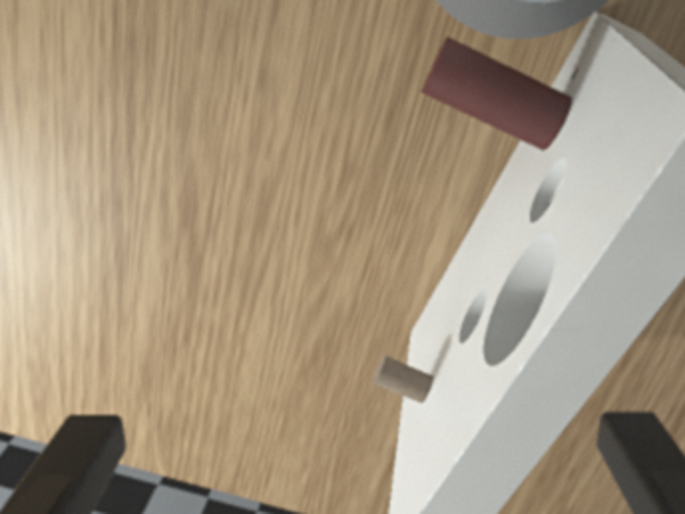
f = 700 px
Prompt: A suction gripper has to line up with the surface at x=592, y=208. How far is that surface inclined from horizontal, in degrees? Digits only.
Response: 90

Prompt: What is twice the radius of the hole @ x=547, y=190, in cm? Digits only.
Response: 2

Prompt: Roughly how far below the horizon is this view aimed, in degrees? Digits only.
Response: 62

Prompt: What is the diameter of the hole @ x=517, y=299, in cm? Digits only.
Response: 4

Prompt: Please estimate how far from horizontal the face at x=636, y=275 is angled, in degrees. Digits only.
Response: 0

